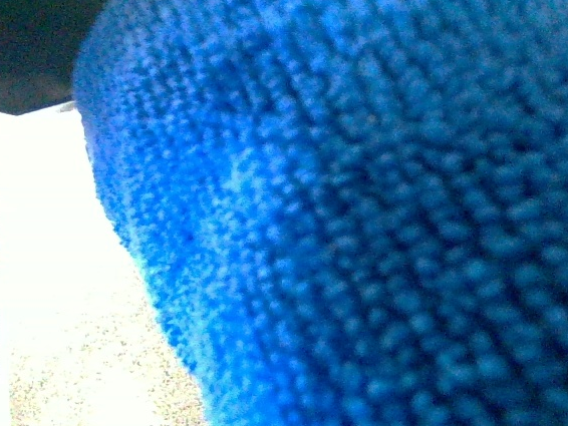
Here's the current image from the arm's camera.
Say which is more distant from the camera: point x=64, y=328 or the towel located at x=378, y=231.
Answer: point x=64, y=328
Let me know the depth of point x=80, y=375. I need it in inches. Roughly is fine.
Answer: 18 in, roughly.
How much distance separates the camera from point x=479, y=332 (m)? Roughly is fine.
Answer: Around 0.05 m.
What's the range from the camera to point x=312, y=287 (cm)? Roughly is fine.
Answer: It's roughly 6 cm from the lens.
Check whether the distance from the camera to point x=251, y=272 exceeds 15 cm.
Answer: No.
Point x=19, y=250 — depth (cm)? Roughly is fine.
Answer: That's 67 cm.
